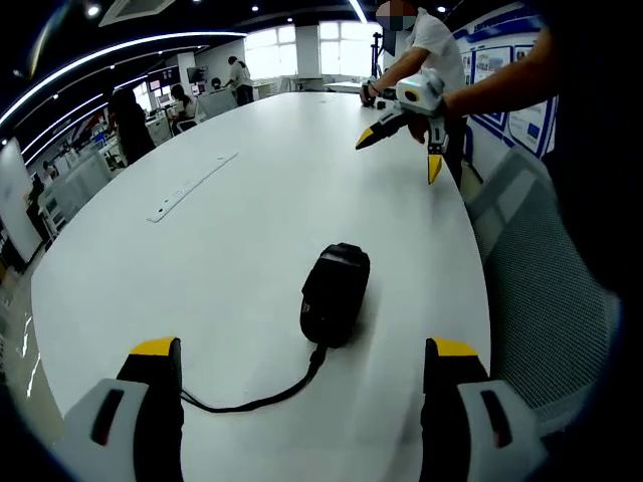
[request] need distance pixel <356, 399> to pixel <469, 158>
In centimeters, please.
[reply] 343.6 centimeters
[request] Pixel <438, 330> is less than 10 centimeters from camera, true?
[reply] No
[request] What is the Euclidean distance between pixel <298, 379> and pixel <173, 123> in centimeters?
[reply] 362.8 centimeters
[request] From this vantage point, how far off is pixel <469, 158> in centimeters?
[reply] 229.8 centimeters
